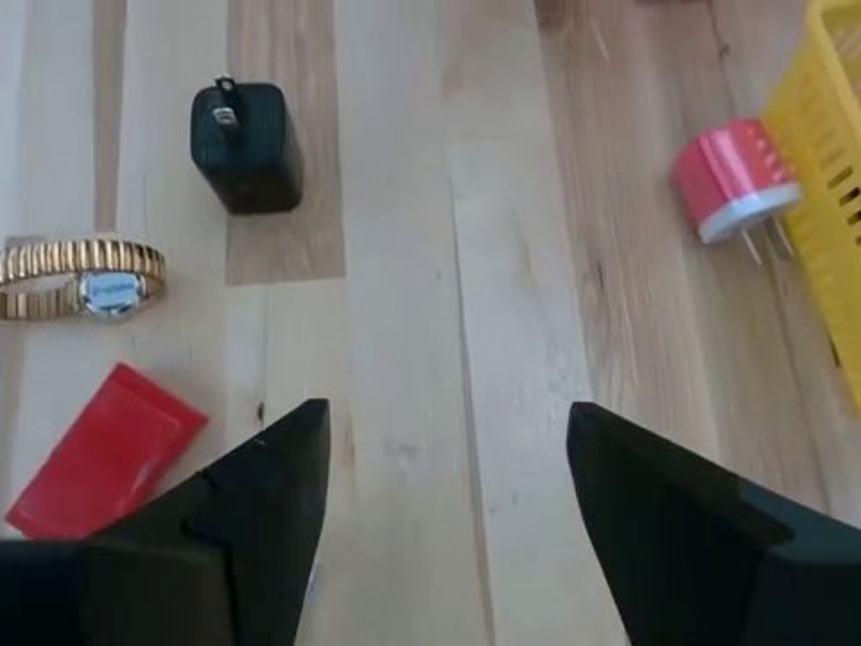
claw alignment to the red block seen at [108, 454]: 106mm to the left, 52mm down
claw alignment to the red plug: 108mm to the right, 33mm up
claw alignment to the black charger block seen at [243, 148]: 62mm to the left, 43mm up
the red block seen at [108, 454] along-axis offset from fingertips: 71mm
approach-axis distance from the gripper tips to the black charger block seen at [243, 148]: 108mm
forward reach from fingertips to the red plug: 112mm
